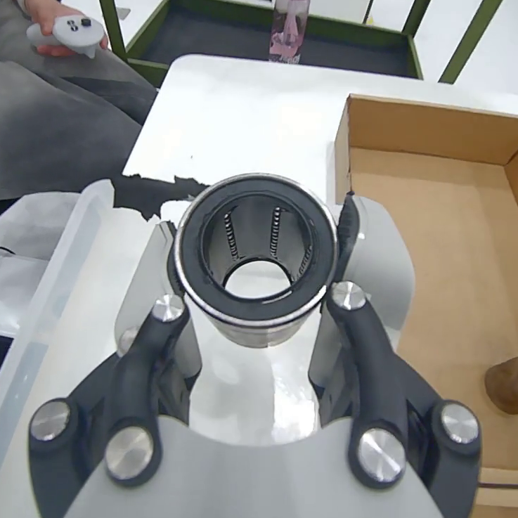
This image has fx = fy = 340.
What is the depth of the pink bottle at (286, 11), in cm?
71.9
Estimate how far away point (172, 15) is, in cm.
89.7
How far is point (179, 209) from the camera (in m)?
0.242
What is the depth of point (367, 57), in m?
0.863
